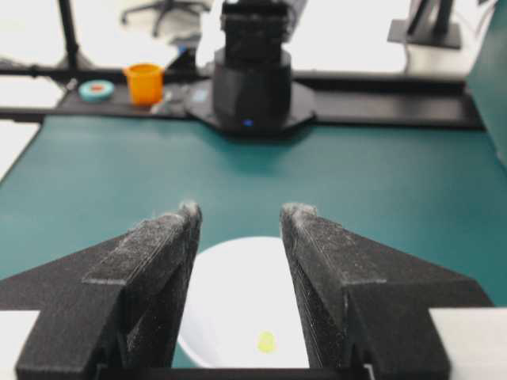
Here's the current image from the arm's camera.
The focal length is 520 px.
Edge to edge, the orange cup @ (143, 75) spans 5.1 cm.
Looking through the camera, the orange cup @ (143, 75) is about 77.5 cm away.
